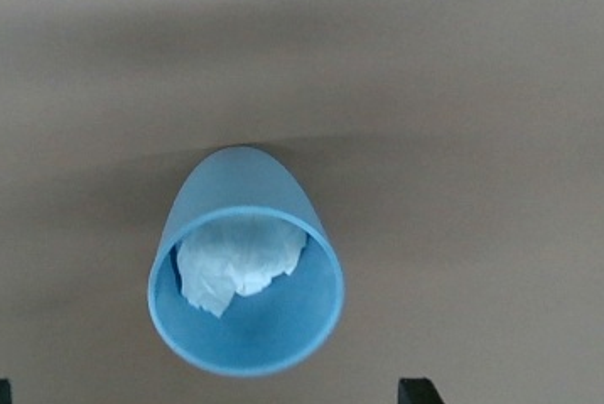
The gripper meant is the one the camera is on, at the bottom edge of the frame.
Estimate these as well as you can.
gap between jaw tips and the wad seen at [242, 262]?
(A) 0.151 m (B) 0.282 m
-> (A)
